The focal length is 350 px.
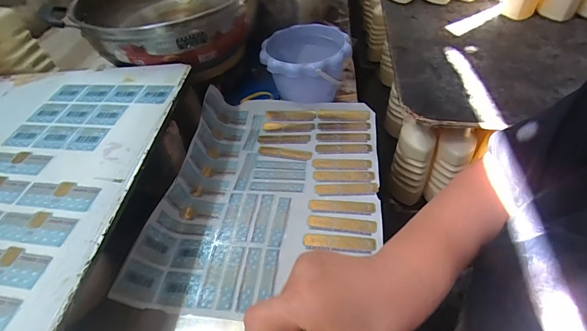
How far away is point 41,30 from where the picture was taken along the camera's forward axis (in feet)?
2.05

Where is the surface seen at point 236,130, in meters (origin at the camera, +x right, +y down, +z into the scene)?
(-0.104, -0.065, 0.633)

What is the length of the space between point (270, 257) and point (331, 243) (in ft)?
0.27

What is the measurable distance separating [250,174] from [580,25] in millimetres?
833

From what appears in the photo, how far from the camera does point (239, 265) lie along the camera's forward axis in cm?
44.5

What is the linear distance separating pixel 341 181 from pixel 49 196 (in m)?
0.38

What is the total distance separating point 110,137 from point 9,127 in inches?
6.81

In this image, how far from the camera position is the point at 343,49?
57.3 cm

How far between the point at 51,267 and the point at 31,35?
0.50 m

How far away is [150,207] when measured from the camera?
0.51 metres

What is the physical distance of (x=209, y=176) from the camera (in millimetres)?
557

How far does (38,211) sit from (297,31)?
495 millimetres

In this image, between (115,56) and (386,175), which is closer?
(115,56)

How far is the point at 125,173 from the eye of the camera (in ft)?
1.32

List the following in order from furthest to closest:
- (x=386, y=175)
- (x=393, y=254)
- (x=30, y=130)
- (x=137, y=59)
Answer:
1. (x=386, y=175)
2. (x=137, y=59)
3. (x=30, y=130)
4. (x=393, y=254)

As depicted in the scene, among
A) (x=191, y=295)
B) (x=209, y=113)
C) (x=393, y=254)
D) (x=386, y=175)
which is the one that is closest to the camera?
(x=393, y=254)

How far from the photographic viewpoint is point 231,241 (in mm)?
469

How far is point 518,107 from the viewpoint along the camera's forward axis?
0.59 m

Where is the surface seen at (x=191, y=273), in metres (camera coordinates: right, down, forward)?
(-0.131, 0.138, 0.442)

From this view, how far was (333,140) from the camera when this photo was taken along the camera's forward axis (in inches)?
23.38

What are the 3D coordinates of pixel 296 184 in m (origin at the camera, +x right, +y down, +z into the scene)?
(0.005, 0.030, 0.535)

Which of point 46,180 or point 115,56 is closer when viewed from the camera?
point 46,180

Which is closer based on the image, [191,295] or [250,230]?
[191,295]
